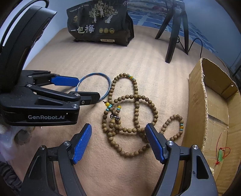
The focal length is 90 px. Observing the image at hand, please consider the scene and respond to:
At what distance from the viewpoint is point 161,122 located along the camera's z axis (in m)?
0.129

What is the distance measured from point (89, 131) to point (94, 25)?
0.281 metres

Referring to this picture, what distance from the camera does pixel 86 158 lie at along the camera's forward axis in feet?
0.371

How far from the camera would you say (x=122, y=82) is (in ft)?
0.554

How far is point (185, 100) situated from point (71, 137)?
0.696 feet

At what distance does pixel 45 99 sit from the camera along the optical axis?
0.061 m

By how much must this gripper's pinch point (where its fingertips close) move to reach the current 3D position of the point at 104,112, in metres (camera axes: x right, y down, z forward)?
(-0.022, -0.018, 0.010)

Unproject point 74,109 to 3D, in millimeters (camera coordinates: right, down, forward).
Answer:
(-39, 8, 74)

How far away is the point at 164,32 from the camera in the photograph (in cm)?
28.1

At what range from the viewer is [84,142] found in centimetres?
8.8

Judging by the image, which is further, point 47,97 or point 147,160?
point 147,160

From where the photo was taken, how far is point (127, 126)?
0.132m

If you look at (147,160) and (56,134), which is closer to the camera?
(147,160)

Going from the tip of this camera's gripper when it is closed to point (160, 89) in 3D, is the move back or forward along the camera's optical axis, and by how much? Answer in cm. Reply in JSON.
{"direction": "forward", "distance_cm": 2.8}

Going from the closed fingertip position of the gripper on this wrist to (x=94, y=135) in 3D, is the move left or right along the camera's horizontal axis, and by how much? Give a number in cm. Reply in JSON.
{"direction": "left", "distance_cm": 3.7}

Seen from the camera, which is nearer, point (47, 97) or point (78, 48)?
point (47, 97)

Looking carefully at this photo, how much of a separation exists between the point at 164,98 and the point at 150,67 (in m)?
0.080

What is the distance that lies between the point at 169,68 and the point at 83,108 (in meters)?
0.199

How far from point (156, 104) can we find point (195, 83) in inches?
3.21

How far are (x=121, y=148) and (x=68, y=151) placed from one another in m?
0.074

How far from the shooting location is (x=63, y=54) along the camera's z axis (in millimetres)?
244

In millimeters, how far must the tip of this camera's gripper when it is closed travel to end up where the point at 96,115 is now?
40

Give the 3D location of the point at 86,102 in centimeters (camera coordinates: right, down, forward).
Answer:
(-4.1, 0.3, 11.6)

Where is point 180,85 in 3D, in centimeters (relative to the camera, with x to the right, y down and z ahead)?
(12.7, -3.0, 15.8)

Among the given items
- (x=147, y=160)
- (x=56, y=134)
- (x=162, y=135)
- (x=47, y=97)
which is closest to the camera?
(x=47, y=97)

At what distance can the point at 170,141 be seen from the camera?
0.072 m

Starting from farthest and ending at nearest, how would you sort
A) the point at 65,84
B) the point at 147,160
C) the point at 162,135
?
the point at 65,84 → the point at 147,160 → the point at 162,135
